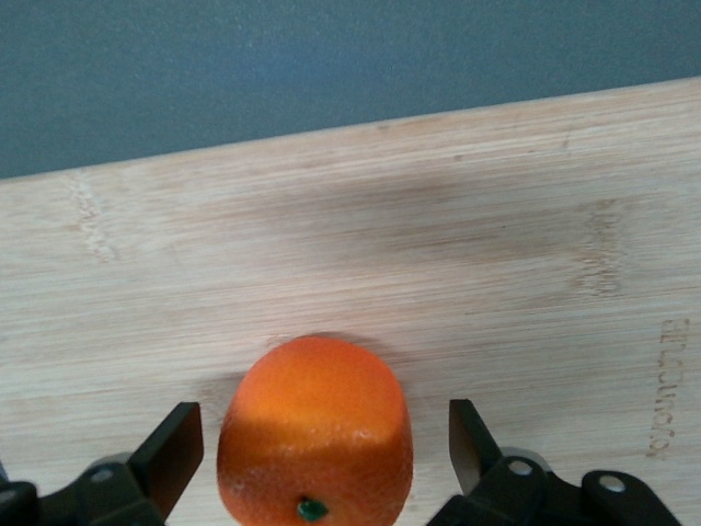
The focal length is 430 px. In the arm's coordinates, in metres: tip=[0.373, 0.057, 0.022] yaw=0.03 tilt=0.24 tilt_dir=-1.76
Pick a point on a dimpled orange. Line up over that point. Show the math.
Dimpled orange: at (314, 431)
Where the gripper would land: (327, 428)
Gap right in the image ≈ 0.001 m
Gap up in the image ≈ 0.026 m
Image right, in the arm's axes = (cos(yaw), sin(yaw)) = (cos(0.03), sin(0.03)) = (1.000, 0.030)
Image up, in the arm's axes = (-sin(yaw), cos(yaw)) = (-0.030, 1.000)
Move = gap right * image right + gap up * image up = 0.001 * (1.000, 0.030) + 0.026 * (-0.030, 1.000) = (0.000, 0.026) m
Target = tip + move = (0.373, 0.057) + (0.000, 0.026) = (0.373, 0.083) m
Distance to move = sqrt(0.000^2 + 0.026^2) = 0.026 m
Lined up to begin with (within 0.02 m)? 0.026 >= 0.02, so no
